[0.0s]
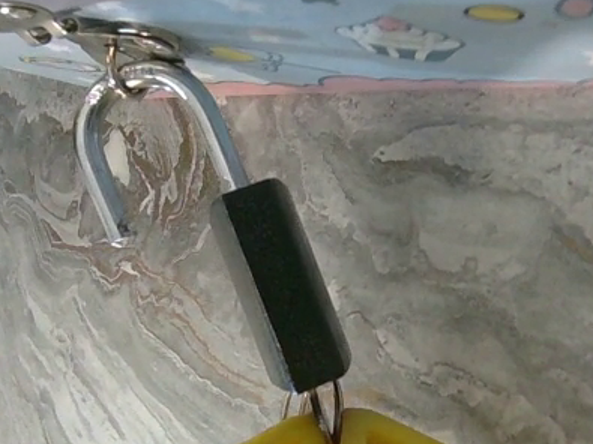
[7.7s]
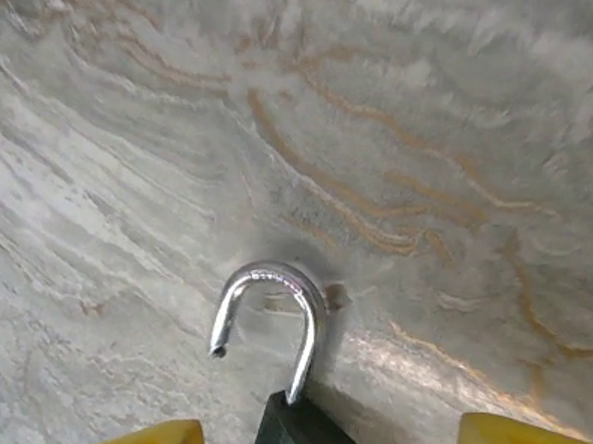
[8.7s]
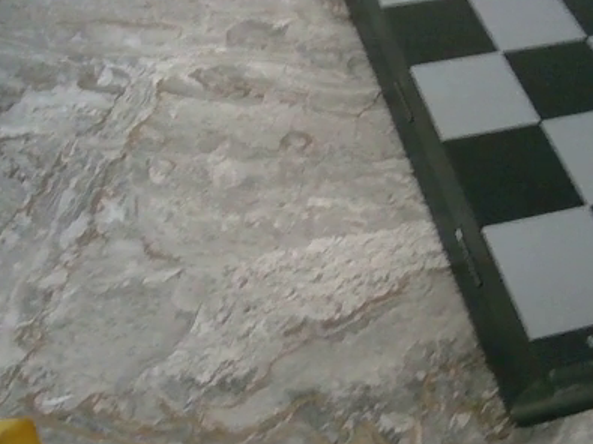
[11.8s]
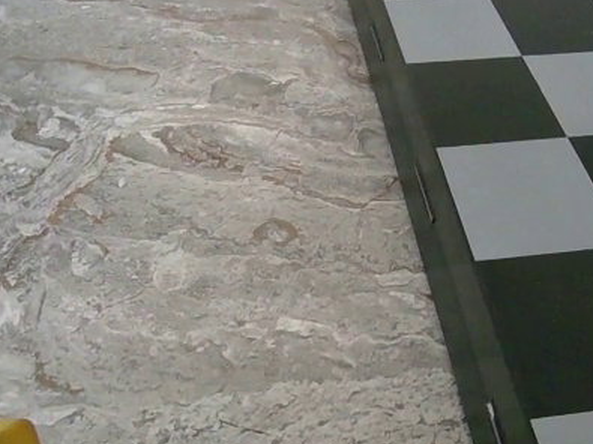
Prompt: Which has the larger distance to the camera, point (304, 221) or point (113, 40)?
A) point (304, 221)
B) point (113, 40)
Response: B

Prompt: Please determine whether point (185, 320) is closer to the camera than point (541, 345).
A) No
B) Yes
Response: A

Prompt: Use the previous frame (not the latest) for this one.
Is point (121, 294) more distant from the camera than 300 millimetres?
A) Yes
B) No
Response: B

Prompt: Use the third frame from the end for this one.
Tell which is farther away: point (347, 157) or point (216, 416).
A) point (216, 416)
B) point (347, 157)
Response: A

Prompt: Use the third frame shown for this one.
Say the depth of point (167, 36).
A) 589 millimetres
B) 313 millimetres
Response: B

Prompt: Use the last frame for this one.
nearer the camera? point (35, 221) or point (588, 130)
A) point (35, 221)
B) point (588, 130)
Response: B

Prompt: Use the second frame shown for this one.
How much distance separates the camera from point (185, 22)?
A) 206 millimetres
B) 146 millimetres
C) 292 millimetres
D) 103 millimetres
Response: B

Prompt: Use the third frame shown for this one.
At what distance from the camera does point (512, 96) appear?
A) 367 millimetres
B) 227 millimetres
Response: B

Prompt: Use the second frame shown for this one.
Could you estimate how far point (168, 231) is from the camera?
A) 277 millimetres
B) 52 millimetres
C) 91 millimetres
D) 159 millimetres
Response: D

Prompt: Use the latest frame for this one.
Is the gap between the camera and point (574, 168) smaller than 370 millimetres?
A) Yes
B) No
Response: A

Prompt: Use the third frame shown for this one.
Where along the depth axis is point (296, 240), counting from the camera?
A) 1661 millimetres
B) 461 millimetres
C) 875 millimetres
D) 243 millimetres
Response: D

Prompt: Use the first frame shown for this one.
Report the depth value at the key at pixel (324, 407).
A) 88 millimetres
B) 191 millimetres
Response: A

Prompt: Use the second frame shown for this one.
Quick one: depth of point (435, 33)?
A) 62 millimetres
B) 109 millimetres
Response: B

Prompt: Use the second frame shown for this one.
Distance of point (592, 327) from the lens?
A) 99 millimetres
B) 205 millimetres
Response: A

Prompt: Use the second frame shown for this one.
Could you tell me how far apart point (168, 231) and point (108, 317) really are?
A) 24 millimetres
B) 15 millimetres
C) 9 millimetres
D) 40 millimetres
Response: D

